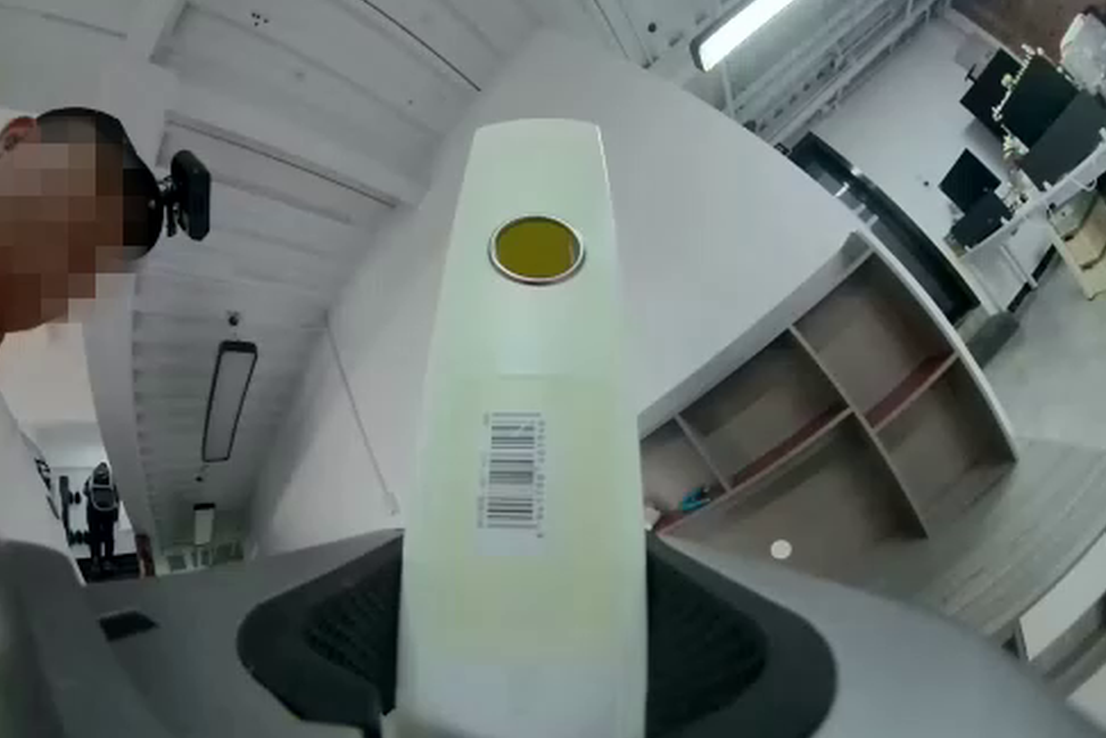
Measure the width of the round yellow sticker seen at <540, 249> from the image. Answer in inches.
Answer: I'd put it at 1.1 inches.
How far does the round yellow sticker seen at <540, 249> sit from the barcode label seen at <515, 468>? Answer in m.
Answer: ~0.064 metres
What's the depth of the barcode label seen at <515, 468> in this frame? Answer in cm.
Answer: Depth: 8.1 centimetres.
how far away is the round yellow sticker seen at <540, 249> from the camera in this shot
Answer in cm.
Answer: The depth is 10.1 centimetres.
